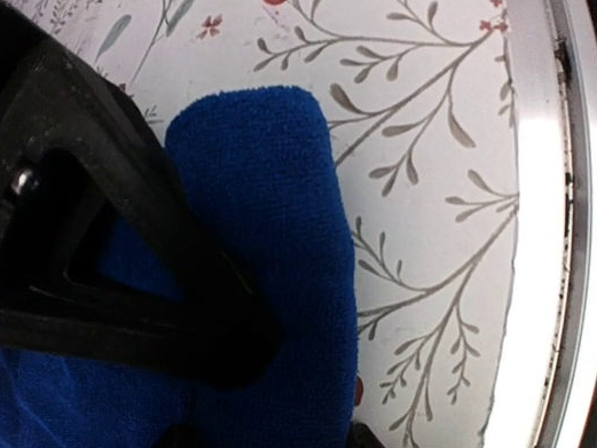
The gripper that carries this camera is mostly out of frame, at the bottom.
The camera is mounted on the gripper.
Input: Robot, how far are your fingertips from the blue cloth at pixel 76,421?
a: 2.9 in
b: 6.2 in
c: 4.2 in
d: 9.0 in
Output: a: 2.9 in
